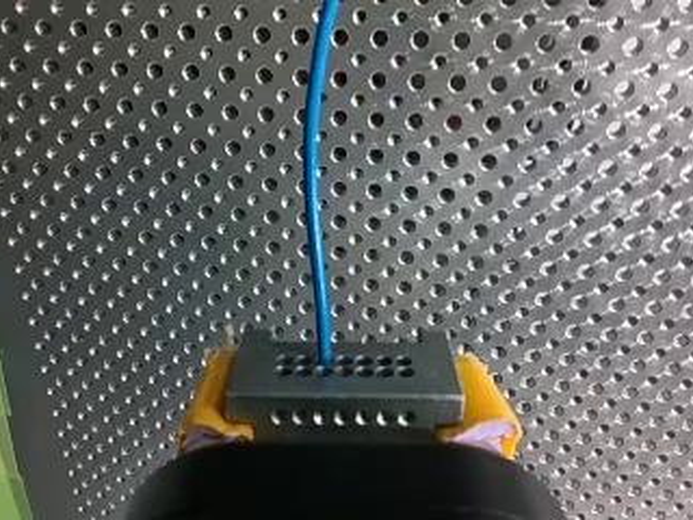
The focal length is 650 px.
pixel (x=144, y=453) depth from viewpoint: 49 centimeters
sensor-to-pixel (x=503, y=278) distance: 38 centimeters
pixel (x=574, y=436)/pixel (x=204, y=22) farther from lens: pixel (x=574, y=436)
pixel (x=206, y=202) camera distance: 38 centimeters
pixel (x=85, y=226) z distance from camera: 40 centimeters
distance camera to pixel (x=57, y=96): 37 centimeters
